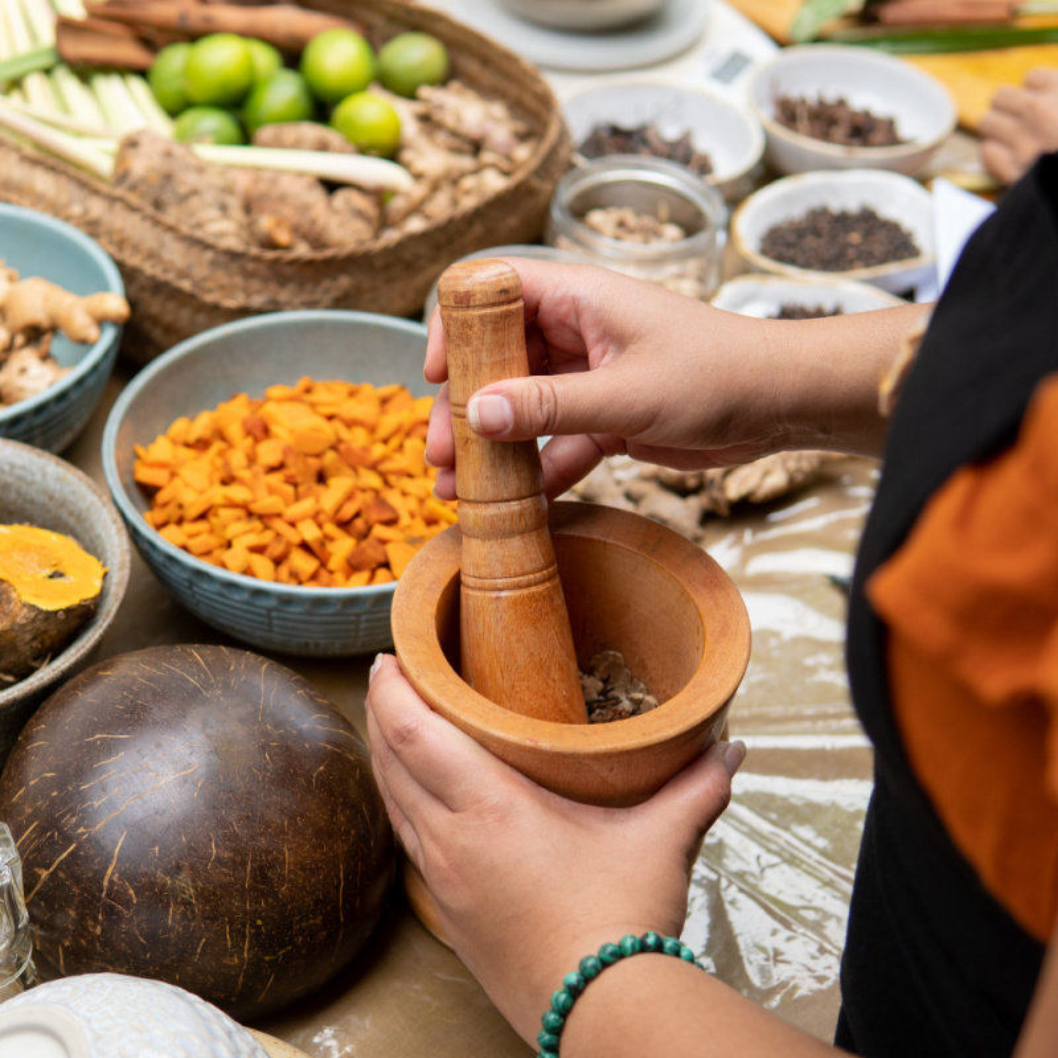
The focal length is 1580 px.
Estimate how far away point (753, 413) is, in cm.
52.9
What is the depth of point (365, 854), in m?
0.539
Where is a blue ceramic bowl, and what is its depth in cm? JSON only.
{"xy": [251, 376], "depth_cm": 72.1}
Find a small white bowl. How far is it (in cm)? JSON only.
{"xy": [861, 91], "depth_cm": 99.0}
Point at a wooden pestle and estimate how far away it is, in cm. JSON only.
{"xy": [501, 513], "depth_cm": 50.3}
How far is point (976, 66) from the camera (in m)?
1.033
